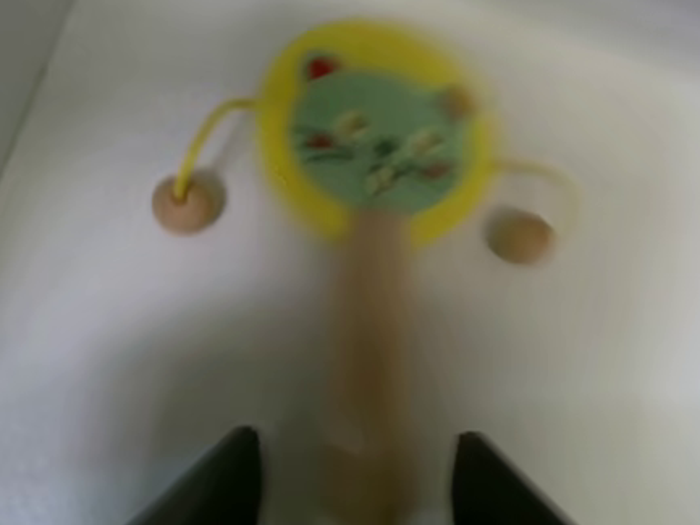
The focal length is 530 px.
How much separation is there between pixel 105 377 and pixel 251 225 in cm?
3.7

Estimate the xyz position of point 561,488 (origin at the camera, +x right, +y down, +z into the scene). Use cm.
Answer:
(4.3, 4.5, 10.4)

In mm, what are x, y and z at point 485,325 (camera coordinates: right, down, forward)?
(27, 12, 104)

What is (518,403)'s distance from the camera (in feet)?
0.337

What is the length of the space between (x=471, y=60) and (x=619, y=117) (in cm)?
3.9

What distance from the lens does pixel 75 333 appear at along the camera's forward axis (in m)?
0.092

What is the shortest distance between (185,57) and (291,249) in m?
0.048

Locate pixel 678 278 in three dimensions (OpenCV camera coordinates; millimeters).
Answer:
(75, 4, 119)

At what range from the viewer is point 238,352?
96 millimetres

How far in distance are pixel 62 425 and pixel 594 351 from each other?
0.104m

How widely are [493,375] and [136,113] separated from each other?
8.4 cm

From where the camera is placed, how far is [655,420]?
0.366ft

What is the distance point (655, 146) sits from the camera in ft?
0.415

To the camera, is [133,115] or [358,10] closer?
[133,115]

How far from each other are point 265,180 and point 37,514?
7.1cm

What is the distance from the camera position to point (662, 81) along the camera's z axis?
0.439 ft

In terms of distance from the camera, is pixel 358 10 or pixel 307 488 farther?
pixel 358 10

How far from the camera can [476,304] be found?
0.104m

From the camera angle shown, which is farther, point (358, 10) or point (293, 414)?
point (358, 10)

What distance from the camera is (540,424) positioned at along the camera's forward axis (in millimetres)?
104

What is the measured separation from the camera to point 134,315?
0.308ft
